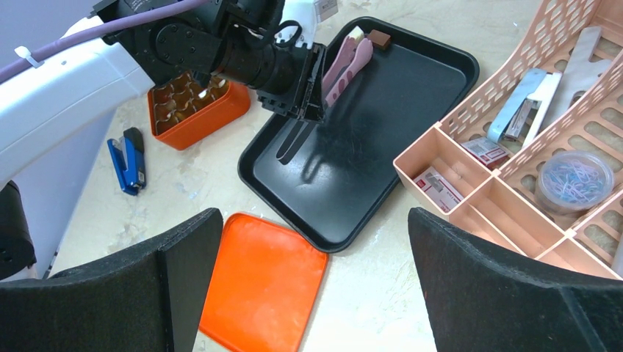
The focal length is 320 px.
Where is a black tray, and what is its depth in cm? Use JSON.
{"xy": [325, 191], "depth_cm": 47.9}
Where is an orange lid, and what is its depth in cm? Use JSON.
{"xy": [269, 267], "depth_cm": 47.1}
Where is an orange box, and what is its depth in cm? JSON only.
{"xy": [230, 106], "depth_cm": 56.3}
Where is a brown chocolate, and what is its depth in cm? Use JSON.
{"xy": [379, 38], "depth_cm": 51.1}
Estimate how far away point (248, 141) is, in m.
0.569
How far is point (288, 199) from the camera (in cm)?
49.9
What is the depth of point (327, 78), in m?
0.470
